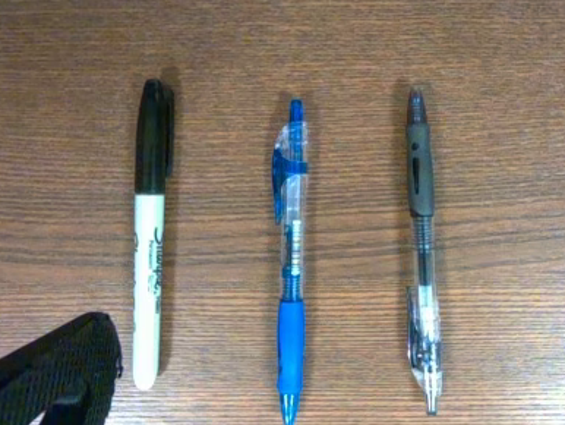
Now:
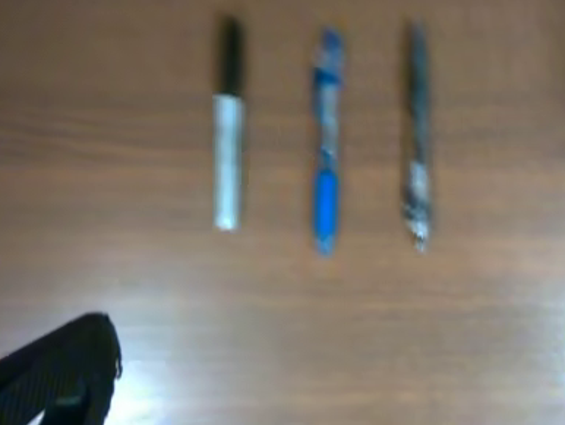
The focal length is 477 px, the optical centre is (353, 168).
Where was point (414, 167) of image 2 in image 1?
[417, 290]
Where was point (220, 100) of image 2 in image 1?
[140, 200]
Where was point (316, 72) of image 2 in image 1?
[275, 156]
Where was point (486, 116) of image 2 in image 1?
[517, 213]
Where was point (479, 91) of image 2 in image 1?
[505, 179]
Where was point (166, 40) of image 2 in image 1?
[64, 113]
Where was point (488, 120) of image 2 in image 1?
[519, 220]
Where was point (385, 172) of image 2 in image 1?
[376, 294]
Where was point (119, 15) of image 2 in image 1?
out of view
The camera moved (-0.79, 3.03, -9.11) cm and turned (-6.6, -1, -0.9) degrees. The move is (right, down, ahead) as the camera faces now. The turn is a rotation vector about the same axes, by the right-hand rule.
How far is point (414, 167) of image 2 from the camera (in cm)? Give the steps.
Same point in image 1: (417, 290)
Lens distortion: small
With the camera's turn undone = (417, 290) rotated by (6.6, 1, 0.9) degrees = (423, 234)
Disparity in y = 234 − 167 = 67 px
Pixels from centre = 234 − 168 = 66 px
Depth = (focal length × move down − pixels from centre × move ahead) ÷ disparity = (477 × 3.03 − 66 × (-9.11)) ÷ 67 = (1445.31 − (-601.26)) ÷ 67 = 2046.57 ÷ 67 = 30.5 cm
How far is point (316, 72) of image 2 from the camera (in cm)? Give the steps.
Same point in image 1: (275, 156)
Lens distortion: small
With the camera's turn undone = (275, 156) rotated by (6.6, 1, 0.9) degrees = (283, 100)
Disparity in x = 283 − 316 = -33 px
Pixels from centre = 283 − 353 = -70 px
Depth = (focal length × move right − pixels from centre × move ahead) ÷ disparity = (477 × (-0.79) − (-70) × (-9.11)) ÷ (-33) = (-376.83 − 637.7) ÷ (-33) = -1014.53 ÷ (-33) = 30.7 cm
